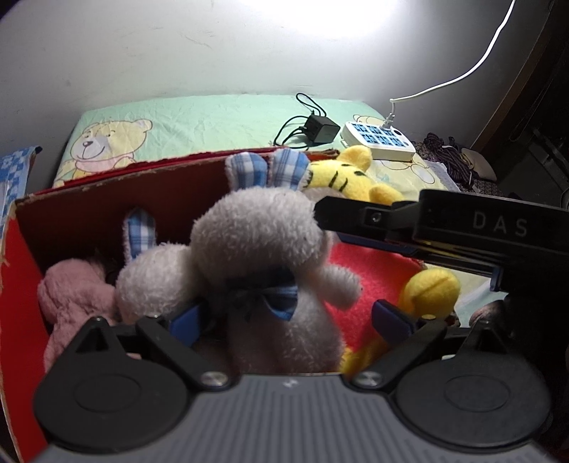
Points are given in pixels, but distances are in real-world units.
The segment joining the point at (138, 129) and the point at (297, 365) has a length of 44.9 cm.
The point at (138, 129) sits 37.7 cm from the camera.
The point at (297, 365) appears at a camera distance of 12.4 cm.
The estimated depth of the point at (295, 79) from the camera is 56.7 cm.
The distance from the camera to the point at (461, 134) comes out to 105.2 cm.
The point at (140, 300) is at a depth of 12.4 cm.
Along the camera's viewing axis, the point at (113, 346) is 6.7 cm out.
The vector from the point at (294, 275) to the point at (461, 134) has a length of 135.0 cm.
